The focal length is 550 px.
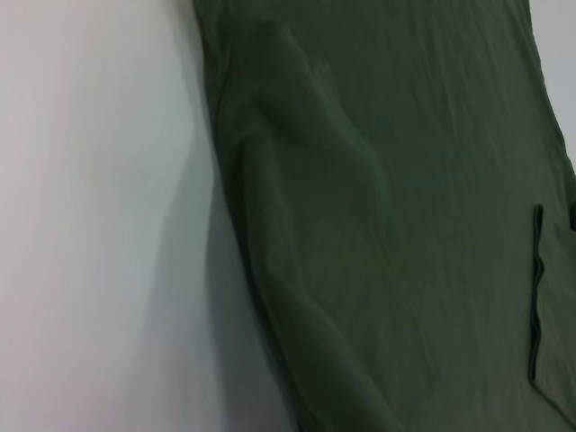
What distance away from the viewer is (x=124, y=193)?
0.637 ft

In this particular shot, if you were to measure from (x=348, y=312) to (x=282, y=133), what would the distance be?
89 millimetres

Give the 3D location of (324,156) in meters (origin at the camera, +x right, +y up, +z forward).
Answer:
(0.020, 0.030, 0.263)

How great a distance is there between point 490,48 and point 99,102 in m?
0.427

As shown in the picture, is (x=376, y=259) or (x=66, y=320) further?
(x=376, y=259)

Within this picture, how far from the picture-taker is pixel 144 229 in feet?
0.643

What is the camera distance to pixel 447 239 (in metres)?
0.352

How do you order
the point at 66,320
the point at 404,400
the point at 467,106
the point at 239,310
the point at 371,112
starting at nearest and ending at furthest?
1. the point at 66,320
2. the point at 239,310
3. the point at 404,400
4. the point at 371,112
5. the point at 467,106

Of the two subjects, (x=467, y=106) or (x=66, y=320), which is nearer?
(x=66, y=320)

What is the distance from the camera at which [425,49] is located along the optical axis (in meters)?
0.411

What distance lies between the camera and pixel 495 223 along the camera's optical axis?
413mm

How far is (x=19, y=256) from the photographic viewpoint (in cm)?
16.3

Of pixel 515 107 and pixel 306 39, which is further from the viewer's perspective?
pixel 515 107

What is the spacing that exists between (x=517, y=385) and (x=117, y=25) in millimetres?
328

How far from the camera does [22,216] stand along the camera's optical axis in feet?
0.548

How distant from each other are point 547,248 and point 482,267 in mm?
127

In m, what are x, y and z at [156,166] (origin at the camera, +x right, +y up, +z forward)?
(-0.048, 0.020, 0.208)

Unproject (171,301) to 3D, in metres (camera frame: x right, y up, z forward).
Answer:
(-0.039, -0.030, 0.196)

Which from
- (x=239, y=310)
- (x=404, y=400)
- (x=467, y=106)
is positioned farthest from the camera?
(x=467, y=106)

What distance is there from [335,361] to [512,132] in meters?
0.357

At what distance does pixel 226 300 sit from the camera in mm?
213

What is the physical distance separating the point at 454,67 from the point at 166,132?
0.304 m

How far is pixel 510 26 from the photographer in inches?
22.63
